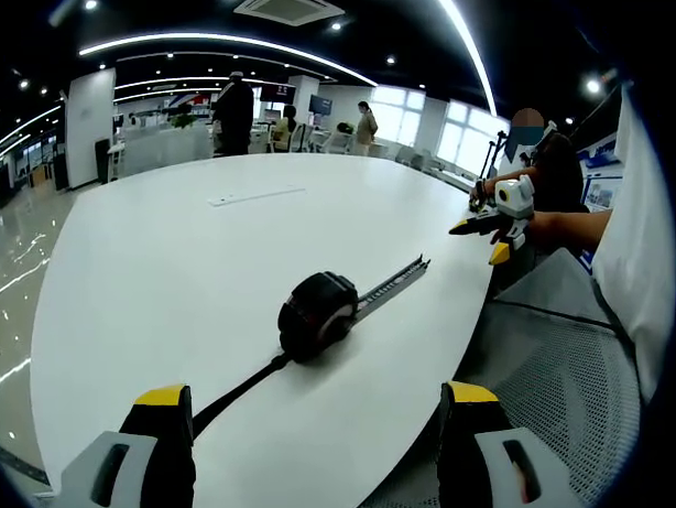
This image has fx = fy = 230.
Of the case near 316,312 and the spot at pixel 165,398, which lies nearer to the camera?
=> The spot at pixel 165,398
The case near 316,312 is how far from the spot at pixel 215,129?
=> Approx. 139.0 inches
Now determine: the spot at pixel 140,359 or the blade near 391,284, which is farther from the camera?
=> The blade near 391,284
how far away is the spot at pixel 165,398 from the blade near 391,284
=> Approx. 13.2 inches
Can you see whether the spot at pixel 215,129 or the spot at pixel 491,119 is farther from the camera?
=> The spot at pixel 491,119
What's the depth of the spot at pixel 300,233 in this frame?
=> Approx. 18.0 inches
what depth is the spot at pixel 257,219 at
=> Approx. 18.5 inches
